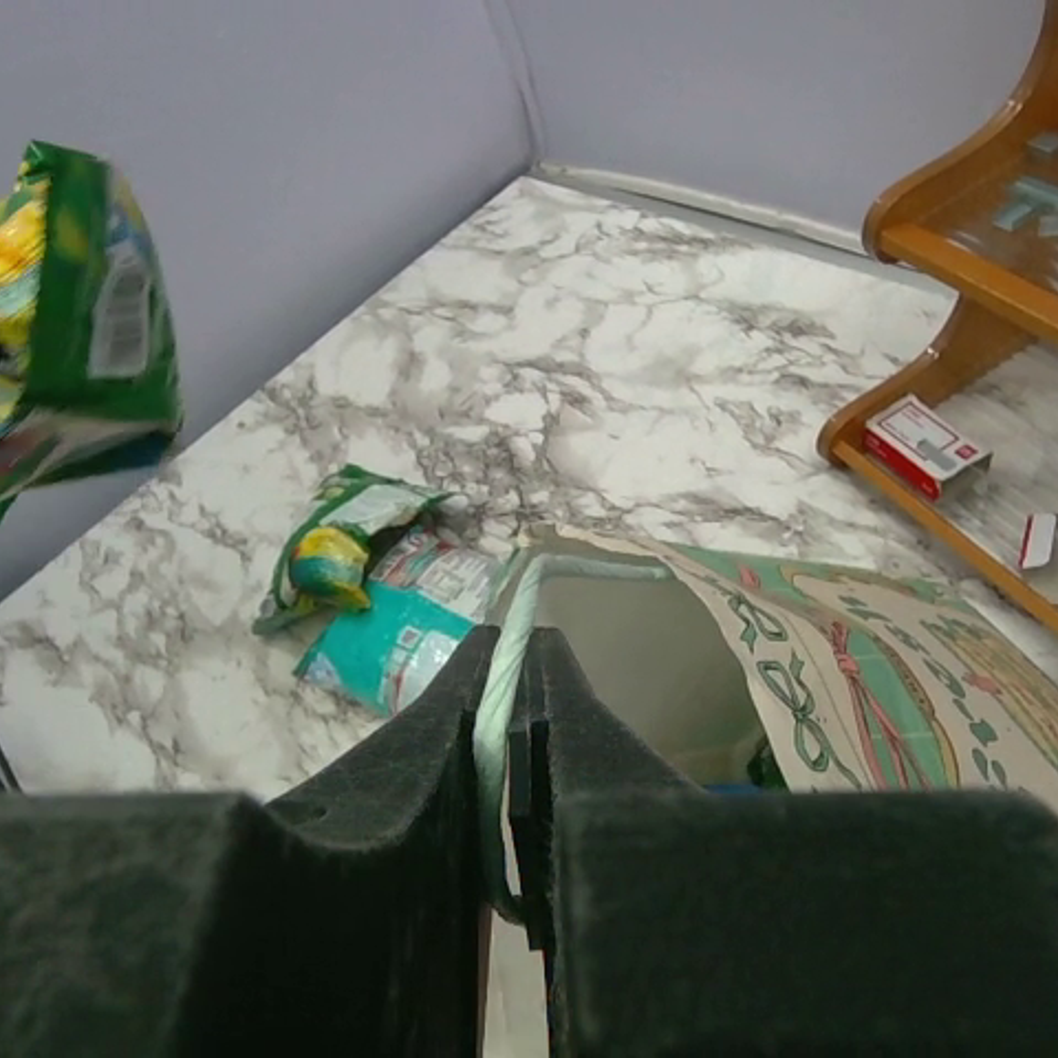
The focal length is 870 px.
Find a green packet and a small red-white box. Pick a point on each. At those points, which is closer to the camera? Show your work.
Green packet: pixel (362, 508), depth: about 59.1 cm
Small red-white box: pixel (940, 461), depth: about 50.7 cm
Comparison: 50.7 < 59.1
Closer to the camera: small red-white box
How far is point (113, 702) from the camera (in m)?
0.632
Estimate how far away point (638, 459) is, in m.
0.620
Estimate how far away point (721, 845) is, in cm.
3.3
